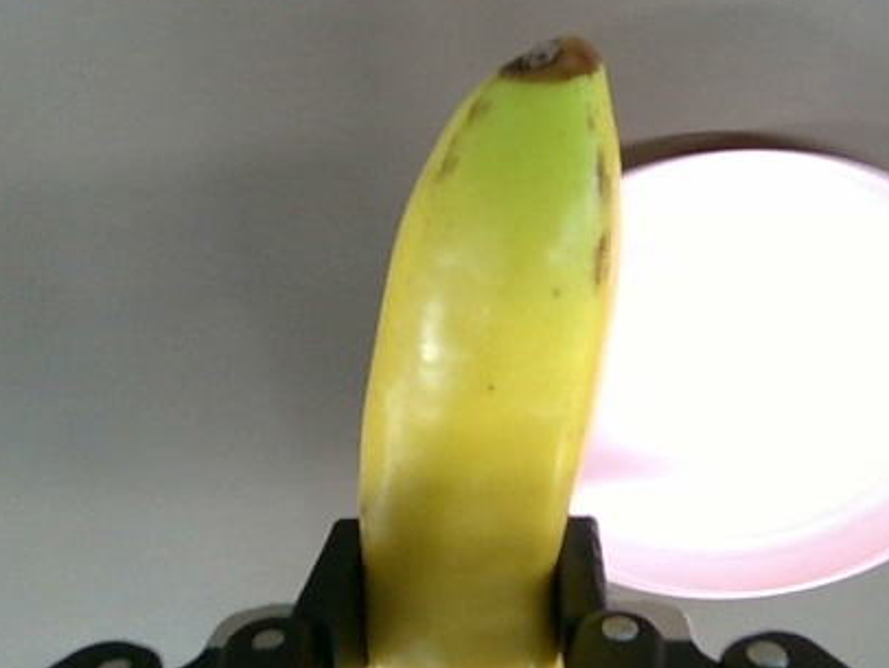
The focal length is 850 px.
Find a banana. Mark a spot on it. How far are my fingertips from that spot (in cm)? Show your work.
Where the fingertips would meet: pixel (464, 561), depth ≈ 16.4 cm
Banana: pixel (502, 270), depth ≈ 12.4 cm
Ahead = object depth - fingertip depth = 12.4 - 16.4 = -4.0 cm
Right of the fingertips ≈ 0.8 cm
Down from the fingertips ≈ -5.7 cm
Distance = sqrt(ahead^2 + right^2 + down^2) = sqrt((-4.0)^2 + 0.8^2 + (-5.7)^2) = 7.0 cm
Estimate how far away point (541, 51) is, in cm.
13.0
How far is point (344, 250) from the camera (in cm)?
30.6
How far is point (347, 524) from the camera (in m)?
0.153
